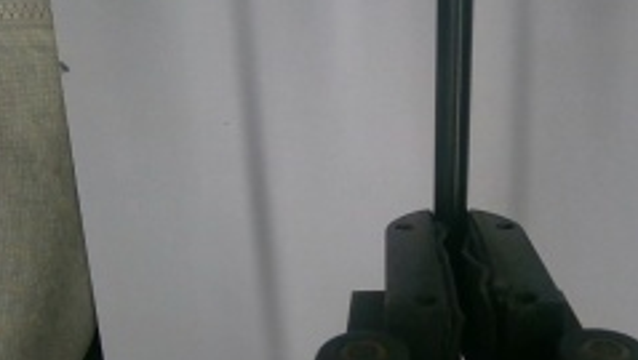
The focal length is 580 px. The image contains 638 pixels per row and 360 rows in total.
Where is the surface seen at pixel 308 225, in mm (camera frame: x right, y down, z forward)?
(-3, 17, 212)

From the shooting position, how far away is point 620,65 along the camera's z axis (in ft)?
0.637

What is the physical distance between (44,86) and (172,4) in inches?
3.07

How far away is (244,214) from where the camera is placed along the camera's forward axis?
21.3 cm

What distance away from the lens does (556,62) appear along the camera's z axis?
19.6 centimetres

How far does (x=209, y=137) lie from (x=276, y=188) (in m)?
0.029

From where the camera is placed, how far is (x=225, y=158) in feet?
0.692

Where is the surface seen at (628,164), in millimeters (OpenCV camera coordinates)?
(112, -6, 198)

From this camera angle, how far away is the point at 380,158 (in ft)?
0.676

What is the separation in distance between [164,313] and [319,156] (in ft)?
0.269

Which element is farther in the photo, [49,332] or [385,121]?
[49,332]

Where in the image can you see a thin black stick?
(449, 62)

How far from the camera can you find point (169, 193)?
8.43 inches

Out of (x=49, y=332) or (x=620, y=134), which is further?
(x=49, y=332)

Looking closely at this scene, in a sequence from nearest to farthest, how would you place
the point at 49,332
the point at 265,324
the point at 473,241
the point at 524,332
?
1. the point at 524,332
2. the point at 473,241
3. the point at 265,324
4. the point at 49,332

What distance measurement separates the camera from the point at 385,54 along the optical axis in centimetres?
20.1

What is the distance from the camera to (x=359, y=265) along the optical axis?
21.2 centimetres

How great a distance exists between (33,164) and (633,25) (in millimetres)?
235
